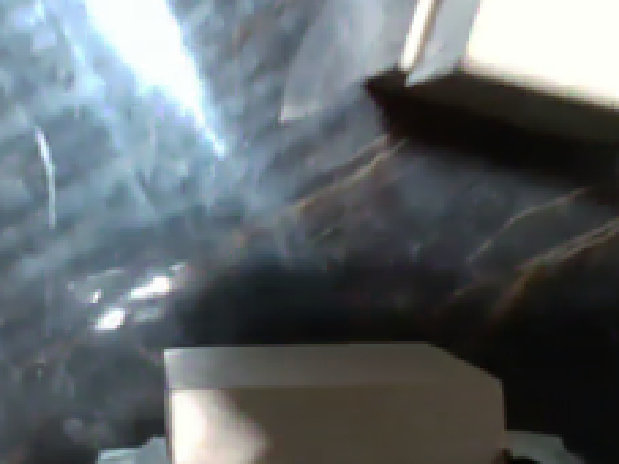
Tell me how far into the scene point (175,293) sits, measured from the camera. Answer in cm. Format: JSON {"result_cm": 27.5}
Tell me how far into the scene point (284,39) sits, measured from the camera. Answer in cm. Format: JSON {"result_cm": 27.3}
Tell me how far into the scene point (388,208) sits, measured from the camera. Answer in cm. Format: JSON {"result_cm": 27.9}
Tell me how far into the scene point (298,203) sits, measured from the camera. Answer in cm. Format: JSON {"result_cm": 27.7}
Tell me how far into the scene point (94,394) sits, measured from the camera. Answer in cm. Format: JSON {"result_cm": 27.5}
Tell me how far into the scene point (606,146) sits, measured from the camera. Answer in cm. Format: JSON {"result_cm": 28.3}
What depth would a depth sensor at the camera report for point (208,184) in cm? Format: JSON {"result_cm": 27.4}
